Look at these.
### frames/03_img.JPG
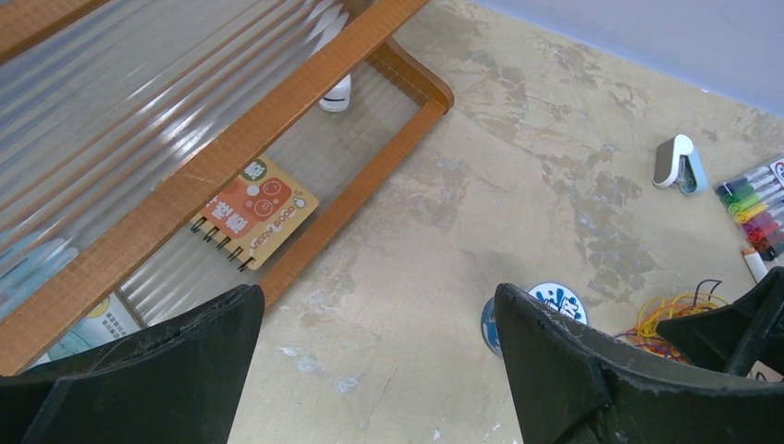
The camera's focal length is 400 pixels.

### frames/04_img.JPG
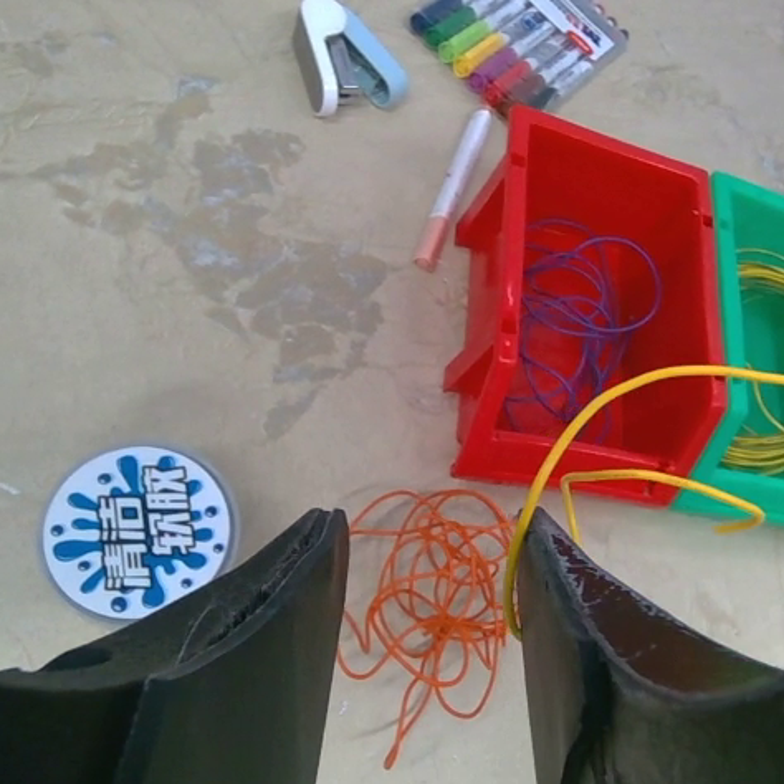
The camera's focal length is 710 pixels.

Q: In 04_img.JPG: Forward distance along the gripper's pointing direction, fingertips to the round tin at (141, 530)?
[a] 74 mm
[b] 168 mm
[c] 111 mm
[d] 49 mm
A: d
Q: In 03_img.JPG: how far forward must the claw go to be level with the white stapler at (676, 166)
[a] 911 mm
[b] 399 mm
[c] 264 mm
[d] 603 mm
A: c
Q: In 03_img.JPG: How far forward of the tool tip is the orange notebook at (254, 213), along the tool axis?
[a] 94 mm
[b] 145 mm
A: b
